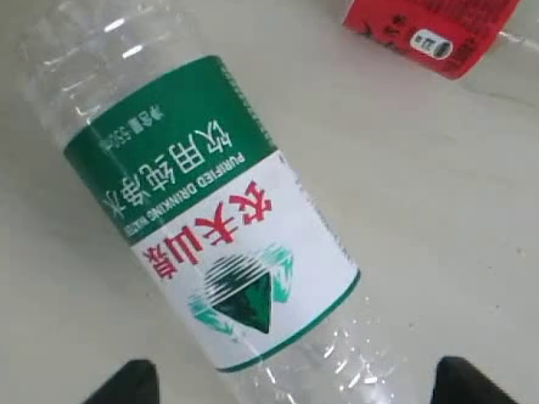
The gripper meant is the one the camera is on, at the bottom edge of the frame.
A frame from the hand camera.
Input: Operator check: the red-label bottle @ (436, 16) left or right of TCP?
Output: right
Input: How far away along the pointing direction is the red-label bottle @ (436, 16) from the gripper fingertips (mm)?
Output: 93 mm
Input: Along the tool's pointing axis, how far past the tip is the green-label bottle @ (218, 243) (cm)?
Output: 6.9 cm
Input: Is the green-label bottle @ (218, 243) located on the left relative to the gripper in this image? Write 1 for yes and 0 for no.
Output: 1
